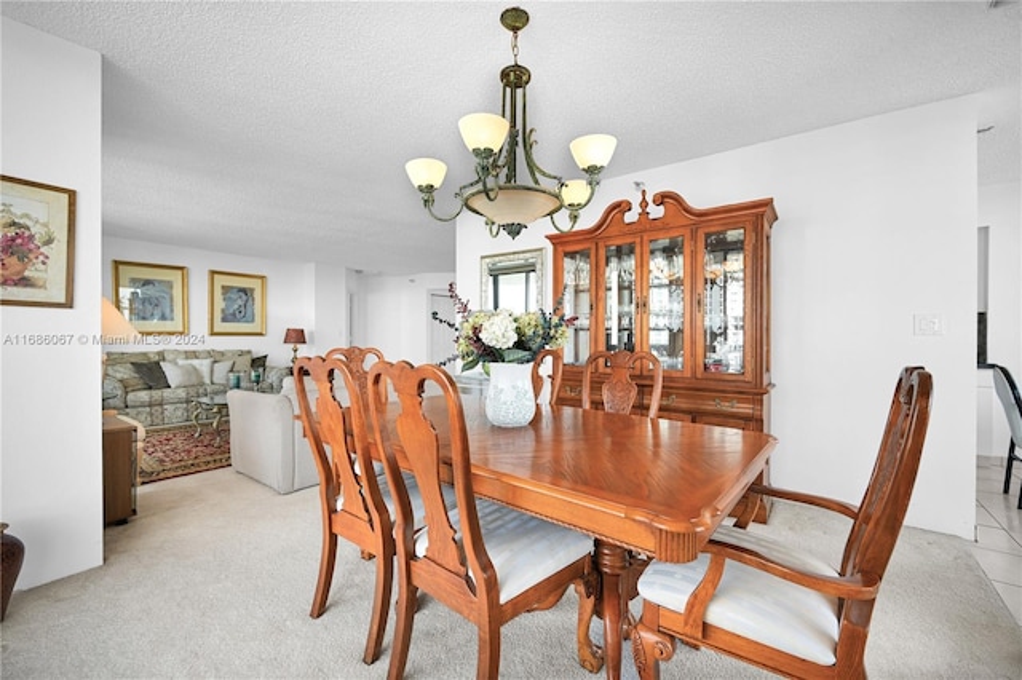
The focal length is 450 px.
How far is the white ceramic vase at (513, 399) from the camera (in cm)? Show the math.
Opposite edges: (510, 363), (510, 428)
True size ≈ 25.5 cm
Size in pixels = 428 - 363 = 65 px
Depth = focal length * true size / size in pixels = 450 * 25.5 / 65 = 176.5 cm
